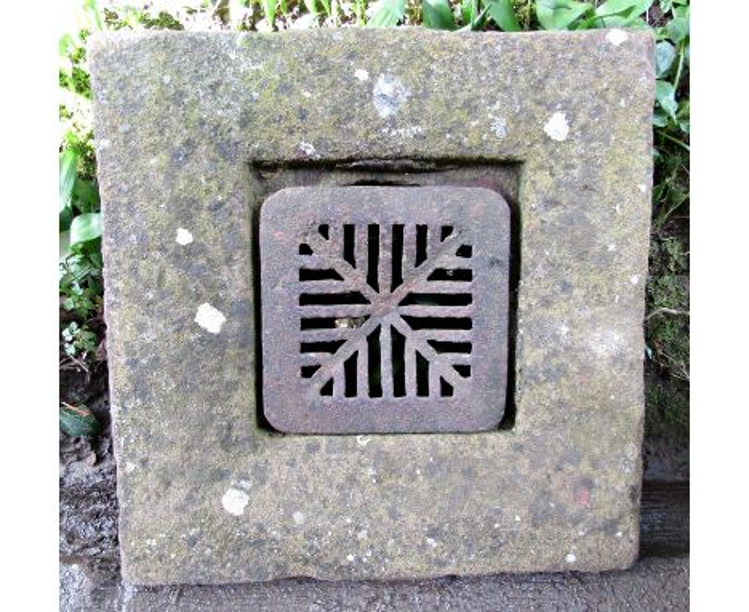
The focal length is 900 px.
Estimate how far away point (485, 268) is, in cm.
73.3
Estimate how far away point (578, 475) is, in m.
0.739
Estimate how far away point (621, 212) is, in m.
0.732
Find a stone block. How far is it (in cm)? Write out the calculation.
Location: (210, 298)
Edge pixels: (354, 577), (388, 34)
Span in the image = √((388 − 354)² + (577 − 34)²) = 544 px
Actual span ≈ 43.8 cm
Depth = focal length × actual span ÷ span in the image = 900 × 43.8 ÷ 544 = 72.5 cm
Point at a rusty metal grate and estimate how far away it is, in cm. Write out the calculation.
Location: (383, 310)
Edge pixels: (268, 418), (498, 197)
Span in the image = √((498 − 268)² + (418 − 197)²) = 319 px
Actual span ≈ 25.9 cm
Depth = focal length × actual span ÷ span in the image = 900 × 25.9 ÷ 319 = 73.1 cm
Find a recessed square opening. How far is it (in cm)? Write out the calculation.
Location: (375, 293)
Edge pixels: (384, 431), (388, 162)
Span in the image = √((388 − 384)² + (431 − 162)²) = 269 px
Actual span ≈ 22.0 cm
Depth = focal length × actual span ÷ span in the image = 900 × 22.0 ÷ 269 = 73.6 cm
